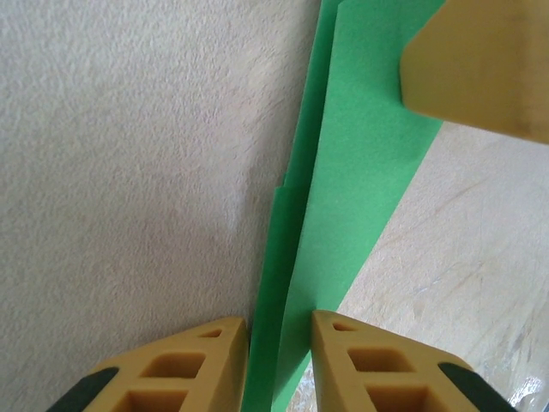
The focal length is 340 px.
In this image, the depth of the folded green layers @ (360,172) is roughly 0.09 m.
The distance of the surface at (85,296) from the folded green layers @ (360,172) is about 0.07 m.
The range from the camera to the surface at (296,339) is 0.09 m.
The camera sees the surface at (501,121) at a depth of 0.06 m.
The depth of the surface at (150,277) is 0.08 m.
